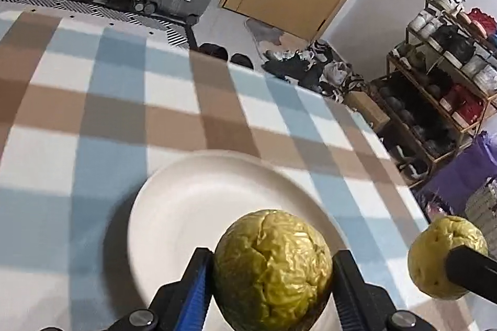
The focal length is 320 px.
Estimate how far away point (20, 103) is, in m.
0.22
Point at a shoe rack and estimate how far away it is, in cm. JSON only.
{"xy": [453, 76], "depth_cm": 147.6}
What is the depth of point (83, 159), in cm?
23.1
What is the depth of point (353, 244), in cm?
34.5
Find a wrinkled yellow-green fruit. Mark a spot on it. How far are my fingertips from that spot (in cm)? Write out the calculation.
Where the fingertips would meet: at (272, 256), depth: about 13.1 cm
Wrinkled yellow-green fruit: at (272, 278), depth: about 9.4 cm
Ahead = object depth - fingertip depth = 9.4 - 13.1 = -3.7 cm
Right of the fingertips: about 0.0 cm
Down from the fingertips: about -0.3 cm
Distance = sqrt(ahead^2 + right^2 + down^2) = sqrt((-3.7)^2 + 0.0^2 + (-0.3)^2) = 3.7 cm
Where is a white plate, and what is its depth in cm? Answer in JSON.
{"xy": [187, 212], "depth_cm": 24.9}
